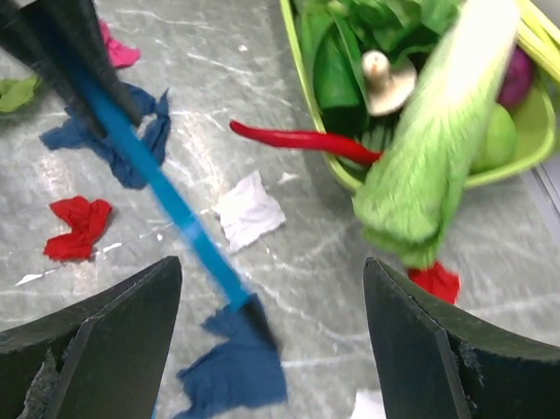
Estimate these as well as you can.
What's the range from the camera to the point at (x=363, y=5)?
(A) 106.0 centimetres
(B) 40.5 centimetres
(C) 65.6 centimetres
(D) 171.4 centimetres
(B)
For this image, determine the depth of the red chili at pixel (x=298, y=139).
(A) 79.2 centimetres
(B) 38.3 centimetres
(B)
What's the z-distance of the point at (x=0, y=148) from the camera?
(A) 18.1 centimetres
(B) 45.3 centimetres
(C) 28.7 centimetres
(B)
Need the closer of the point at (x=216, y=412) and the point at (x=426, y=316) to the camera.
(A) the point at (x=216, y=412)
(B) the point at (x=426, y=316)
(B)
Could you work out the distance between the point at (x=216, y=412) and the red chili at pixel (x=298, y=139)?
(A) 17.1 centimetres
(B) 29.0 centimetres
(B)
